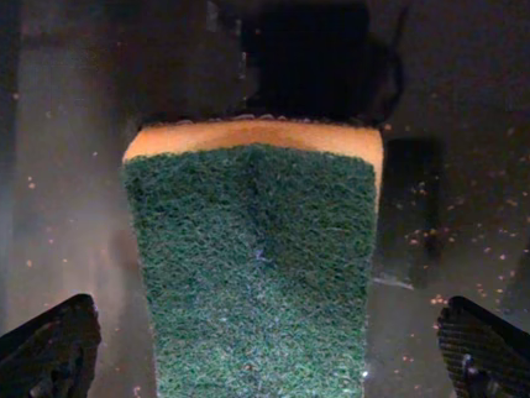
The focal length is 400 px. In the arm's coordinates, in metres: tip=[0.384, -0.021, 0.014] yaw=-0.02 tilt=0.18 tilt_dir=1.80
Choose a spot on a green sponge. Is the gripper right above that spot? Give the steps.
Green sponge: pixel (255, 276)
Where the gripper would land: (270, 317)
Gap right in the picture ≈ -0.003 m
Gap up in the picture ≈ 0.012 m
Picture right, in the arm's axes = (cos(yaw), sin(yaw)) = (cos(-0.02), sin(-0.02)) = (1.000, -0.020)
Picture up, in the arm's axes = (-sin(yaw), cos(yaw)) = (0.020, 1.000)
Move = gap right · picture right + gap up · picture up = -0.003 · (1.000, -0.020) + 0.012 · (0.020, 1.000) = (-0.003, 0.012) m
Target = tip + move = (0.384, -0.021) + (-0.003, 0.012) = (0.381, -0.009) m
Length of the move = √((-0.003)² + 0.012²) = 0.012 m
Lined up (within 0.02 m)? 0.012 < 0.02, so yes
